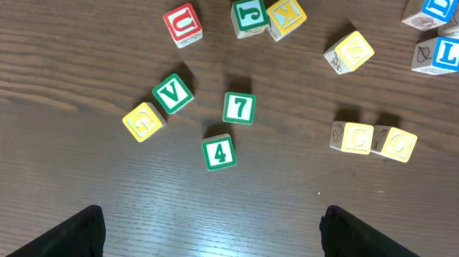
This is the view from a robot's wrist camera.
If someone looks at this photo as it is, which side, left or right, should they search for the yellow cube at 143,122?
left
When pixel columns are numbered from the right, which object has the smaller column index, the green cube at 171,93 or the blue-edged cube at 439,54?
the blue-edged cube
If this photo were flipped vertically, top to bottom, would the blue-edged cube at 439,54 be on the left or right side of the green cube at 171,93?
right
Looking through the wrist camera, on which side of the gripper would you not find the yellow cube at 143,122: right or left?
right
